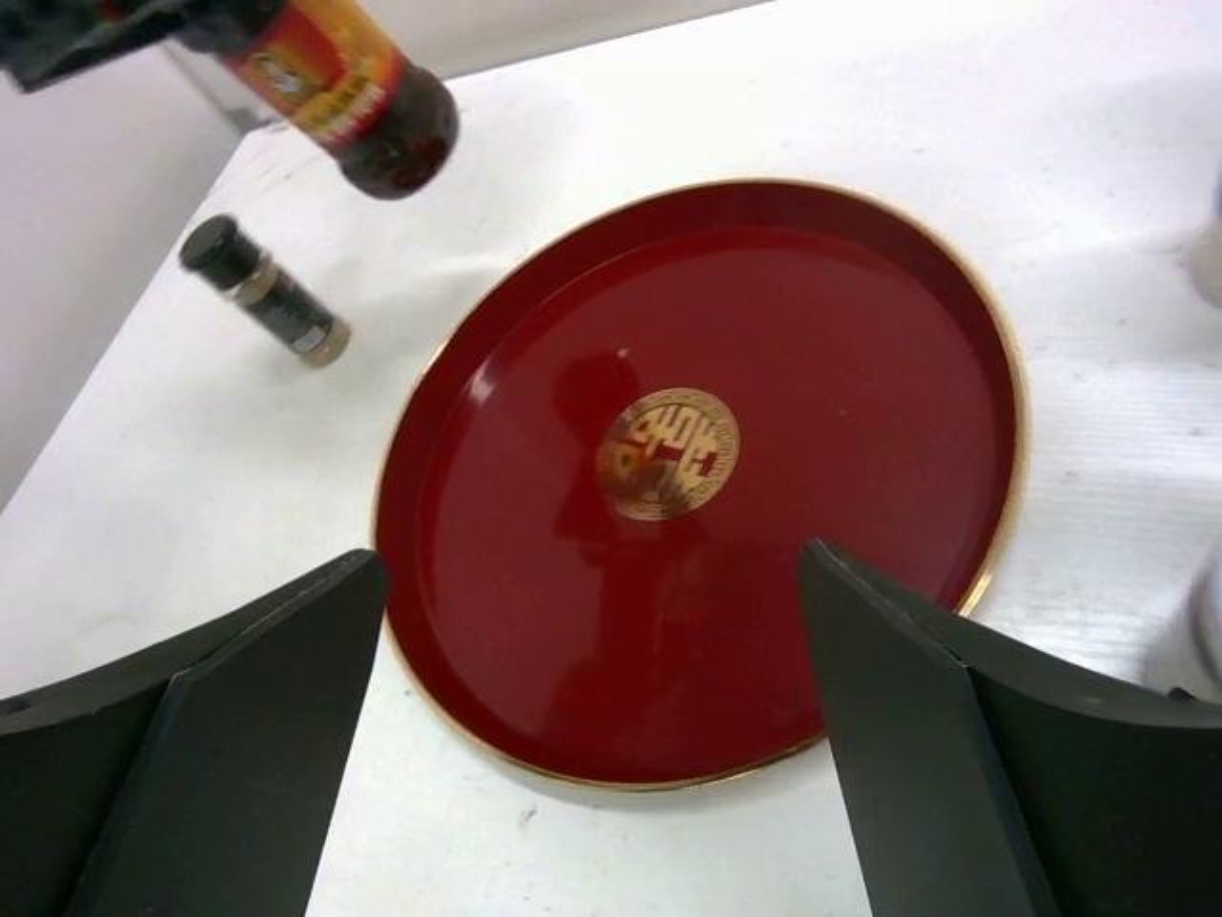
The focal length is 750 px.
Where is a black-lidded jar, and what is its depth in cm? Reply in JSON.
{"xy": [218, 253], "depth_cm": 42.5}
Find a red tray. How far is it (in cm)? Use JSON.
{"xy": [739, 371], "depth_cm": 36.0}
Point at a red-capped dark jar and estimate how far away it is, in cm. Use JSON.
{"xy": [316, 58], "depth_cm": 30.8}
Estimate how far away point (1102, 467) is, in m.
0.276
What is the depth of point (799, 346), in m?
0.352
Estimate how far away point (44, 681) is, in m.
0.466
